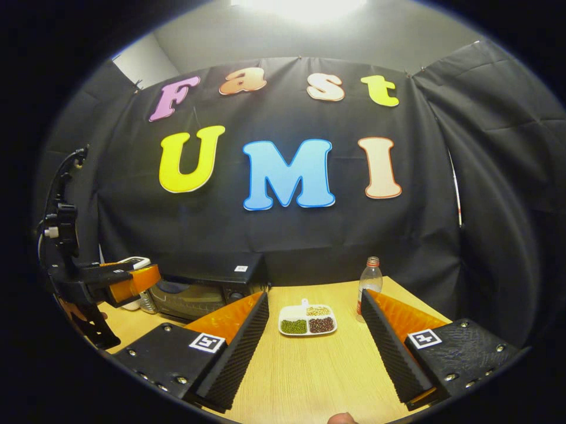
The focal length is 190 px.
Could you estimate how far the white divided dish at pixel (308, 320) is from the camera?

roughly 439 mm

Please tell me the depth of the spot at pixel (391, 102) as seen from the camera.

roughly 650 mm

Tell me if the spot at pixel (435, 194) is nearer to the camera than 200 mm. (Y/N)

N

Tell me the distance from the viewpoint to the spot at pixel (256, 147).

roughly 661 mm

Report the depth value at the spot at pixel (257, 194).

roughly 657 mm

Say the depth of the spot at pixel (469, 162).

roughly 480 mm

